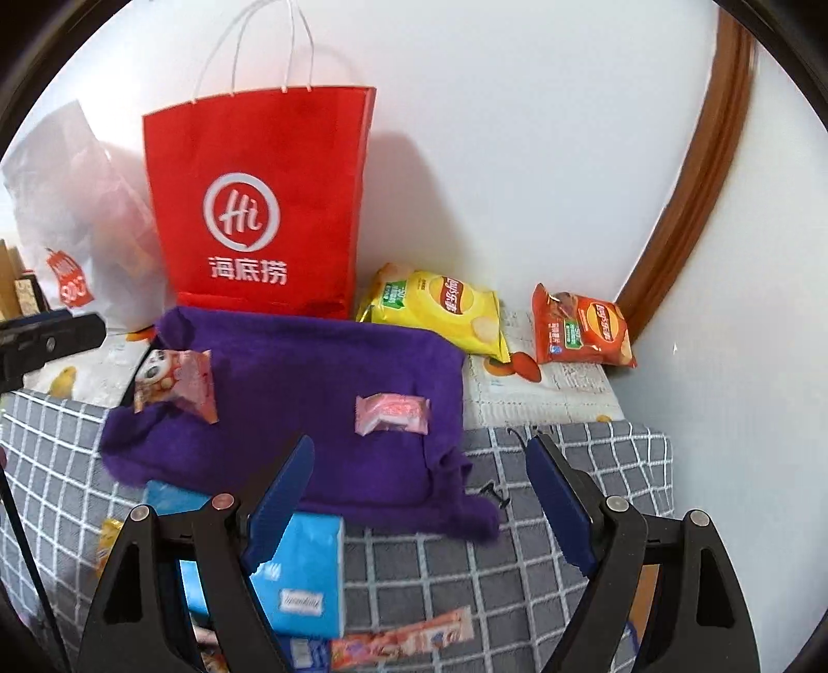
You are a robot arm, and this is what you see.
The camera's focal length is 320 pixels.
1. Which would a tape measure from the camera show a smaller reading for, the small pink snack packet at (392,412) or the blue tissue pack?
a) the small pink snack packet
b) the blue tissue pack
b) the blue tissue pack
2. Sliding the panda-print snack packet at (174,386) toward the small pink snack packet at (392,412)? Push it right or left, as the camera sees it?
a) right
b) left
a) right
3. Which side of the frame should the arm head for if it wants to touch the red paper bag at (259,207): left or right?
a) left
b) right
a) left
